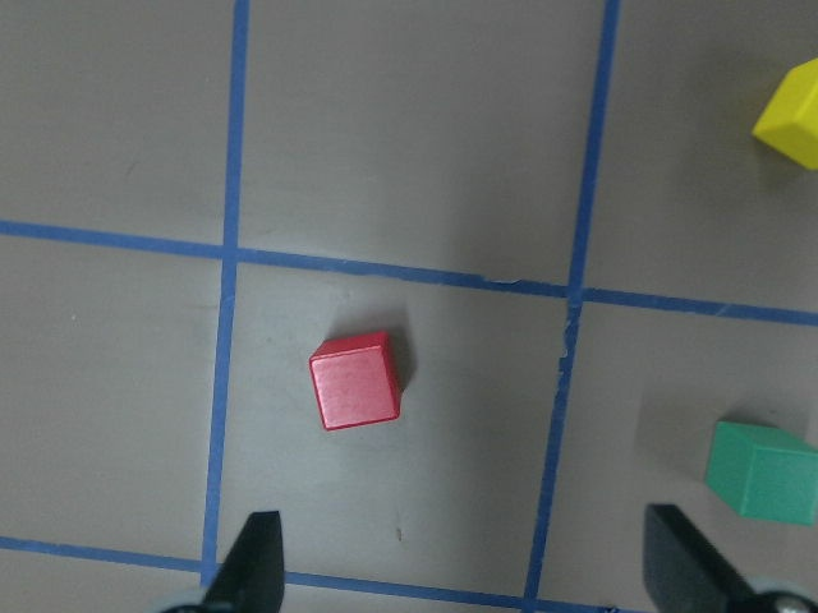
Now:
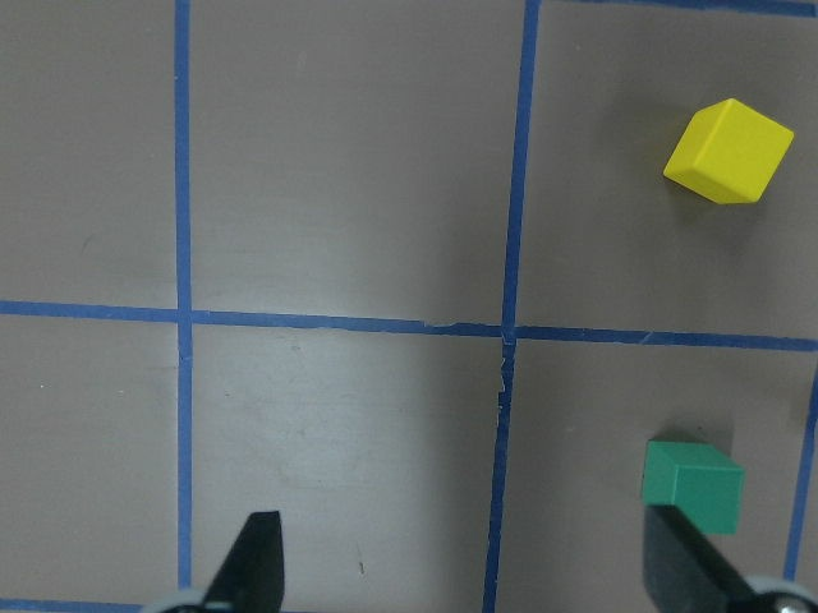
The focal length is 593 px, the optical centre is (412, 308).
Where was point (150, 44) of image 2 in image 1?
out of view
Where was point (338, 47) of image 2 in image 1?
out of view
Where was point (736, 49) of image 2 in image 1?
out of view
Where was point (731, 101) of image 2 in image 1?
out of view
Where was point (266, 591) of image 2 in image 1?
on the gripper
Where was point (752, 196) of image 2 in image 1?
out of view
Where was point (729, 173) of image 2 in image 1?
out of view
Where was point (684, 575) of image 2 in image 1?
on the gripper
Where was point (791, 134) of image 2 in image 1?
out of view
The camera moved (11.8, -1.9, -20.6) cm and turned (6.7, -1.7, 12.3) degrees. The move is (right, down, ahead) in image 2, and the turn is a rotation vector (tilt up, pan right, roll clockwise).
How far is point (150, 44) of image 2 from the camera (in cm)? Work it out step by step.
Match in image 1: out of view, so can't triangulate
Estimated depth ≈ 41.2 cm
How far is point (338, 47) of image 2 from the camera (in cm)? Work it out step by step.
Match in image 1: out of view, so can't triangulate
Estimated depth ≈ 41.5 cm
